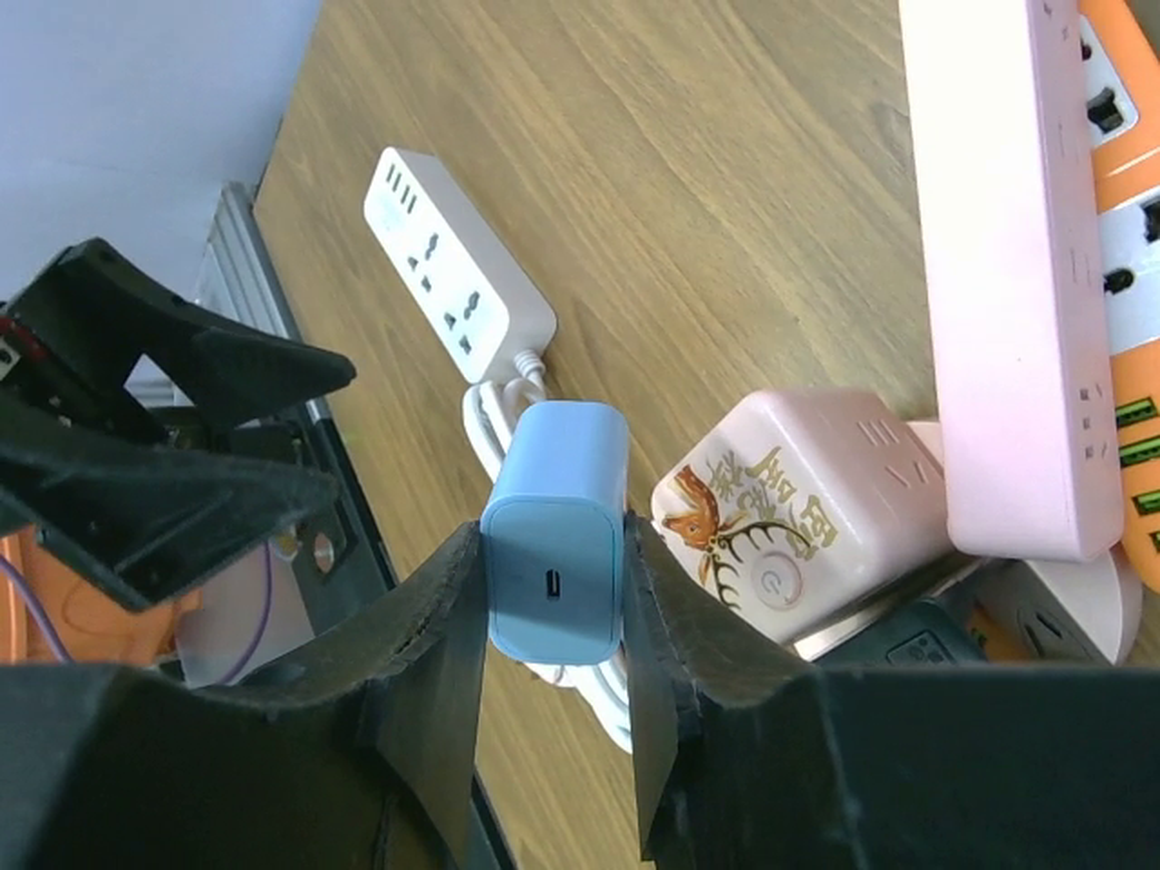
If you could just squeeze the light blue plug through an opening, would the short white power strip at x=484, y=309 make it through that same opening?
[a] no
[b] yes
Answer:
a
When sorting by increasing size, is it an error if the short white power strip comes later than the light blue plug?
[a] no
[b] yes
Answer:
a
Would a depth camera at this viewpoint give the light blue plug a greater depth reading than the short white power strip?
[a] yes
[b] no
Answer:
b
